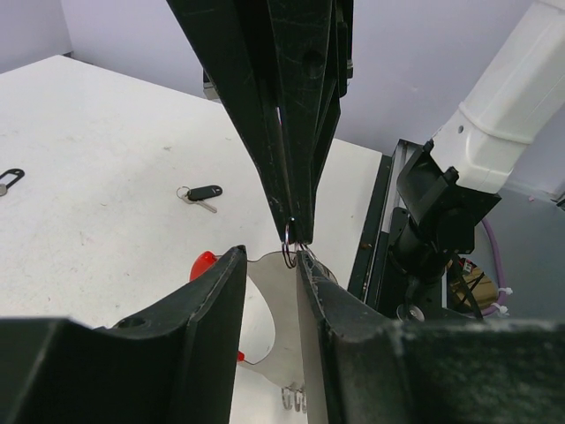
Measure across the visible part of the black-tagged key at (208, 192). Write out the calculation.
Actual size ≈ 4.8 cm
Opposite edges: (187, 196), (222, 190)
Size in pixels = √((222 − 187)² + (196 − 190)²) = 36 px
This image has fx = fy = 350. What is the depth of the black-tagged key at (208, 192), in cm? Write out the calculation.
Distance = focal length × actual size / size in pixels = 350 × 4.8 / 36 = 46.7 cm
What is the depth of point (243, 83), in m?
0.129
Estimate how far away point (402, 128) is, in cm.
63.1
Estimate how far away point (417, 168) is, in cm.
34.4
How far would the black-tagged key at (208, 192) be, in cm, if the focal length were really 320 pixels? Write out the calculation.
Distance = focal length × actual size / size in pixels = 320 × 4.8 / 36 = 42.7 cm
